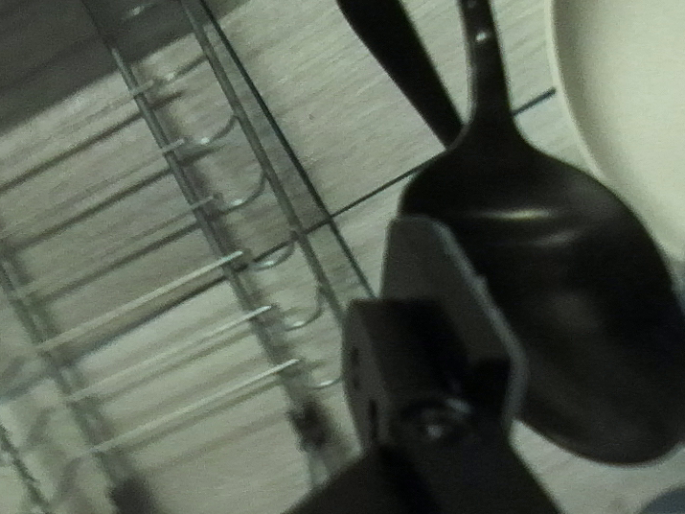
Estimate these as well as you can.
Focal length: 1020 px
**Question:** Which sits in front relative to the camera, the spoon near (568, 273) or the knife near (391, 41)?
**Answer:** The spoon.

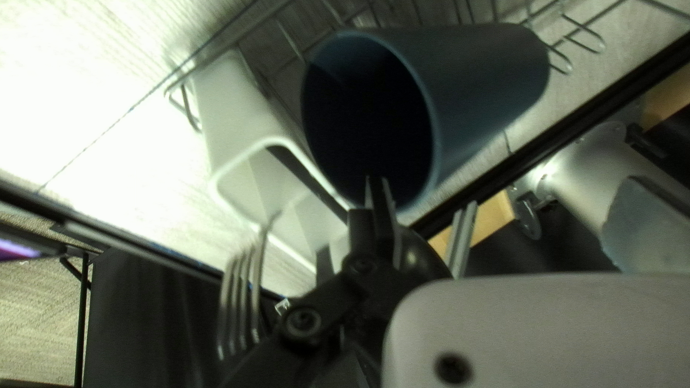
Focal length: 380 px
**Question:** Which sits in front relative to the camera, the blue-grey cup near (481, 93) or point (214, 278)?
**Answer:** The blue-grey cup near (481, 93).

